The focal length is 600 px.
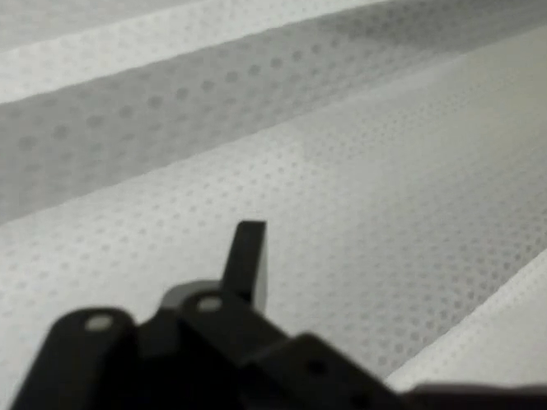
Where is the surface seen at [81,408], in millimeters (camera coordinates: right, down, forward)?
(-27, 29, 89)

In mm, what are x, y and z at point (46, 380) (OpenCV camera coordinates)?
(-34, 26, 95)

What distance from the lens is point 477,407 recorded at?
90 mm

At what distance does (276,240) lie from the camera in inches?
10.47

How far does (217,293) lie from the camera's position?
0.118m

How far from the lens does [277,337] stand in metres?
0.105

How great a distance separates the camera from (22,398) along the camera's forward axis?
0.302 feet

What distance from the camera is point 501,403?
0.091 meters

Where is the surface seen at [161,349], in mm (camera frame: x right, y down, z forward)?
(-20, 26, 111)

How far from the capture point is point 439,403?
0.090 m

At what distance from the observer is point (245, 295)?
0.124 meters

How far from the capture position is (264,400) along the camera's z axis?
9.1cm
